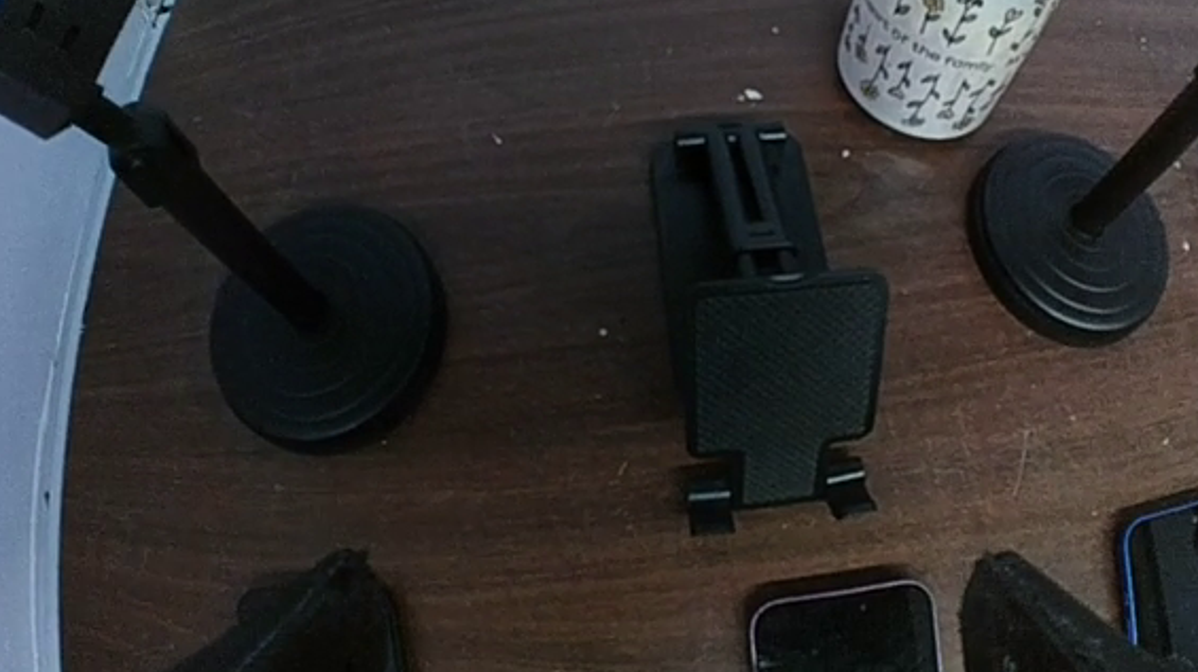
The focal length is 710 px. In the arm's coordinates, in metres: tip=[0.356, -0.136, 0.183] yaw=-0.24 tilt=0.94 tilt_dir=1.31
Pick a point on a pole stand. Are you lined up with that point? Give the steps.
Pole stand: at (321, 319)
Spot straight below the gripper: (662, 604)
Error right in the picture ≈ -0.142 m
Error up in the picture ≈ 0.102 m
Picture right, in the arm's axes = (cos(yaw), sin(yaw)) = (cos(-0.24), sin(-0.24)) = (0.971, -0.238)
Picture up, in the arm's axes = (-sin(yaw), cos(yaw)) = (0.238, 0.971)
Move = error right * picture right + error up * picture up = -0.142 * (0.971, -0.238) + 0.102 * (0.238, 0.971) = (-0.114, 0.133) m
Goal = tip + move = (0.356, -0.136) + (-0.114, 0.133) = (0.242, -0.003) m
Distance to move = sqrt((-0.114)^2 + 0.133^2) = 0.175 m
Lined up (within 0.02 m)? 0.175 >= 0.02, so no
